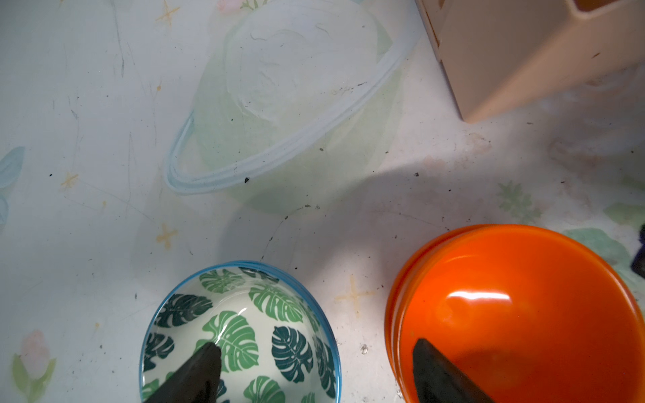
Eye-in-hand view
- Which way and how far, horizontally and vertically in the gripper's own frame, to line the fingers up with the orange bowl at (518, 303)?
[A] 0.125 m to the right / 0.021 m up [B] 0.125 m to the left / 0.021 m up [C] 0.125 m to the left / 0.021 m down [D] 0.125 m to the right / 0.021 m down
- [D] 0.125 m to the right / 0.021 m down
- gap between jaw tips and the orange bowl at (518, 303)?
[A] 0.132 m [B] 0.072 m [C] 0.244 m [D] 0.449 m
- [A] 0.132 m
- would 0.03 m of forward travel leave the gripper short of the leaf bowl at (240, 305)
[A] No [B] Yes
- [B] Yes
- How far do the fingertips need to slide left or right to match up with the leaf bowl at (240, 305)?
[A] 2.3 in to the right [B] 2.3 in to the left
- [B] 2.3 in to the left
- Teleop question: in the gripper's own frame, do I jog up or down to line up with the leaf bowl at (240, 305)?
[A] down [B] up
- [A] down
